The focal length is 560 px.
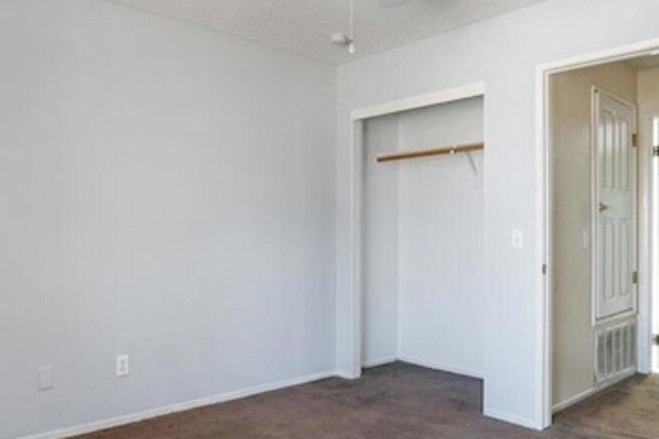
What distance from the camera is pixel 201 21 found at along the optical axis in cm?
383

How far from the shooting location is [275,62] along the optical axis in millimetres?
4345

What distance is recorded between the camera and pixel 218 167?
13.1ft

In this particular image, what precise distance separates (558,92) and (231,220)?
2.34m

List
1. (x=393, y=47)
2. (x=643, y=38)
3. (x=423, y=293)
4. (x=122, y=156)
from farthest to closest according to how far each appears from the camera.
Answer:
(x=423, y=293) > (x=393, y=47) > (x=122, y=156) > (x=643, y=38)

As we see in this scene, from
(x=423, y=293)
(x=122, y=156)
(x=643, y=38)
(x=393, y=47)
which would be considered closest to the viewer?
(x=643, y=38)

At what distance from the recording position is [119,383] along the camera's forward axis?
11.3 ft

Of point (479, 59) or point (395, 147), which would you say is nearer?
point (479, 59)

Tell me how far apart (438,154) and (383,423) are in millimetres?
2298

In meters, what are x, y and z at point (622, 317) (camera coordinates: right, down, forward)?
(2.33, 0.79, 4.31)

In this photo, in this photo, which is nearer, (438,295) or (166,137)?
(166,137)

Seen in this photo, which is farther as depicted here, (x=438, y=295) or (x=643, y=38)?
(x=438, y=295)

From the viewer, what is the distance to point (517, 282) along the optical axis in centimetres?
341

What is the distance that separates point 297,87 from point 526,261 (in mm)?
2234

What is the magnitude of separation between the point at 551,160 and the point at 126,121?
2.61 m

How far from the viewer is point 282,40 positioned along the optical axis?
4.16 meters

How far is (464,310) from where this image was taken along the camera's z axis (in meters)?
4.72

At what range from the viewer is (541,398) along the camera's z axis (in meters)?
3.25

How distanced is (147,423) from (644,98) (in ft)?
14.8

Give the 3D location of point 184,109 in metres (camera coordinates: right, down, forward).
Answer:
(-0.96, -0.71, 3.84)

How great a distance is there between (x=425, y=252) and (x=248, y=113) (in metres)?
2.03

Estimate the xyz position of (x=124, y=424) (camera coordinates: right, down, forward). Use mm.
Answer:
(-1270, 1286, 3400)

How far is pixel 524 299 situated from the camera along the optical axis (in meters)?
3.36
